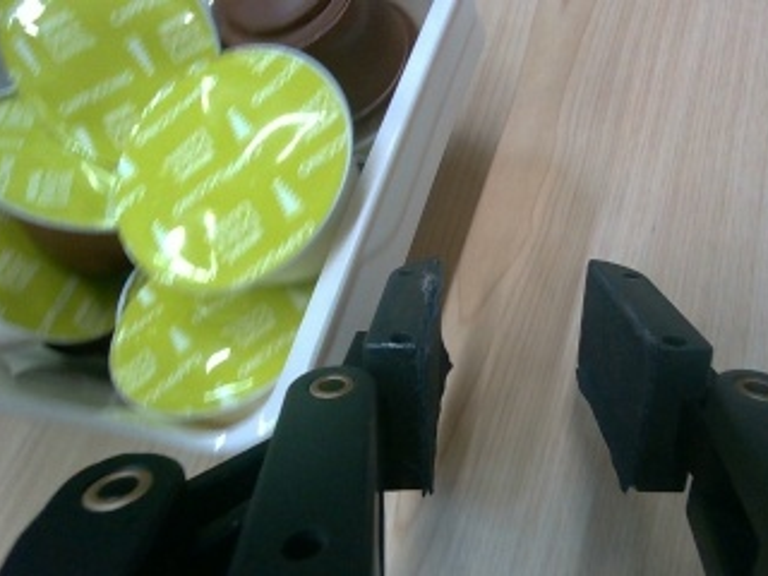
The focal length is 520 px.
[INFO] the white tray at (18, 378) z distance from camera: 14.6 cm
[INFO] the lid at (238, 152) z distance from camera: 10.9 cm
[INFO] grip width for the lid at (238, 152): 5.7 cm
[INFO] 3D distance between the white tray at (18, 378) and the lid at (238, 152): 10.3 cm
